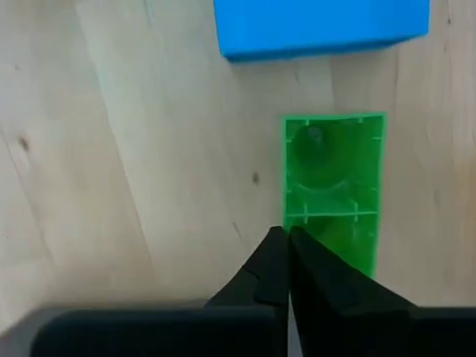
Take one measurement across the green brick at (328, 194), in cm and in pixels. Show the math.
True span ~ 3.2 cm
Opposite edges: (284, 194), (381, 195)
Apparent span = sqrt((381 - 284)**2 + (195 - 194)**2) = 97 px
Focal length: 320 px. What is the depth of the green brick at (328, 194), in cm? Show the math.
Depth = focal length * true span / apparent span = 320 * 3.2 / 97 = 10.6 cm
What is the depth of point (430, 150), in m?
0.14
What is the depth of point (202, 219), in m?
0.14
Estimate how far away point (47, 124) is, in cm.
13.2
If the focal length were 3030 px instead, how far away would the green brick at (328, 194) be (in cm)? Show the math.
Depth = focal length * true span / apparent span = 3030 * 3.2 / 97 = 100.0 cm
